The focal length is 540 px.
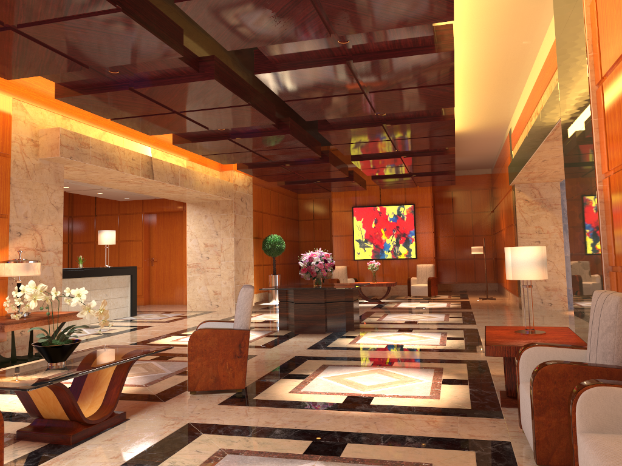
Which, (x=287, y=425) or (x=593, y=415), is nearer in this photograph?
(x=593, y=415)

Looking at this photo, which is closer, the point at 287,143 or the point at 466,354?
the point at 466,354

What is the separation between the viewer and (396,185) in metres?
15.7

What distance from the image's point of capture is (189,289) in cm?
1361

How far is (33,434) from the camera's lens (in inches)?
147

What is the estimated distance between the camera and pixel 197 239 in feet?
44.8

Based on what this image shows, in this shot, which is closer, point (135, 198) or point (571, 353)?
point (571, 353)

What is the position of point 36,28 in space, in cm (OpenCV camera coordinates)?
(-241, -160, 471)

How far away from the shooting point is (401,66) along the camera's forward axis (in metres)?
5.87

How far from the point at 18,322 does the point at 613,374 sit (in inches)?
230

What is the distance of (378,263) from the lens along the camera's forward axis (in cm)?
1438

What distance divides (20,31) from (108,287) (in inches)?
304

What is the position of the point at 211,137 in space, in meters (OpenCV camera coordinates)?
(-1.72, -1.28, 9.29)

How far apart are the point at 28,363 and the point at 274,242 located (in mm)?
11375

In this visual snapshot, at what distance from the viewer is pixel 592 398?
2.52 meters

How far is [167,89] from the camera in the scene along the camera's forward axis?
21.2ft

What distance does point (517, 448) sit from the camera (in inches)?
132

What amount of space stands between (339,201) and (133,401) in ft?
43.6

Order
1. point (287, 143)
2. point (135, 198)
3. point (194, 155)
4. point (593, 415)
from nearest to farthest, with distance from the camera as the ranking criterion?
1. point (593, 415)
2. point (287, 143)
3. point (194, 155)
4. point (135, 198)

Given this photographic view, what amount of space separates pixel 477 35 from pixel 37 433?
674cm

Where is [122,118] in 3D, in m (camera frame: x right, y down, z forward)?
(-2.70, -1.34, 7.72)

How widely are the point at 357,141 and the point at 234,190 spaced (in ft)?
16.1

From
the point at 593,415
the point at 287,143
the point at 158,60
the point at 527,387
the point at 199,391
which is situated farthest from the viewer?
the point at 287,143
